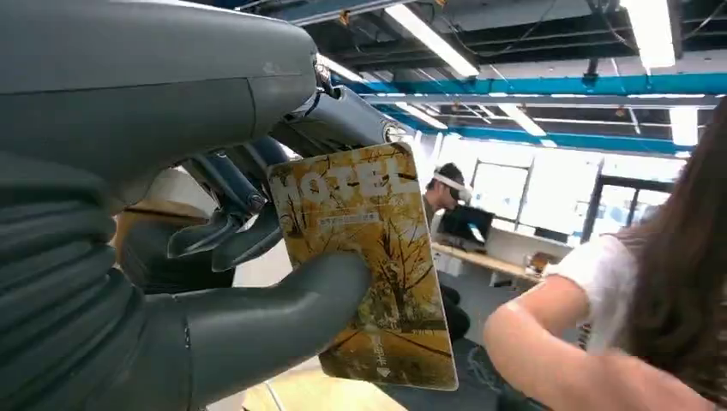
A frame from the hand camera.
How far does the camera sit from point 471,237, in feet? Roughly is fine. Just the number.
10

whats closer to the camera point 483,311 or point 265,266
point 265,266

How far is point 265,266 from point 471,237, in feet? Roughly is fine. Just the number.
9

